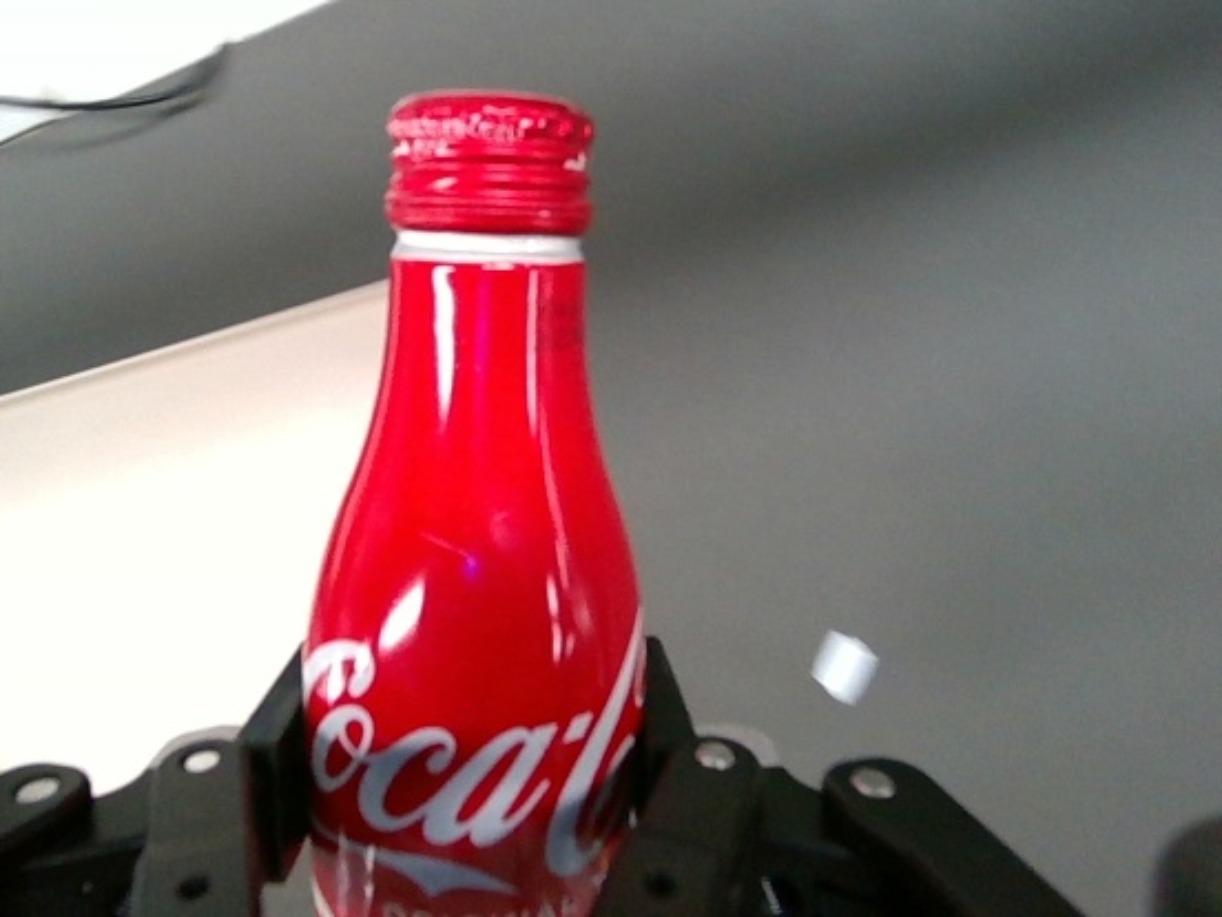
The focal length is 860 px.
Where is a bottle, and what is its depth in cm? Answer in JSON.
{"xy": [472, 652], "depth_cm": 11.0}
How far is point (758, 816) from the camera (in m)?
0.097
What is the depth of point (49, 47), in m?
0.497
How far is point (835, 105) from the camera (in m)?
0.427
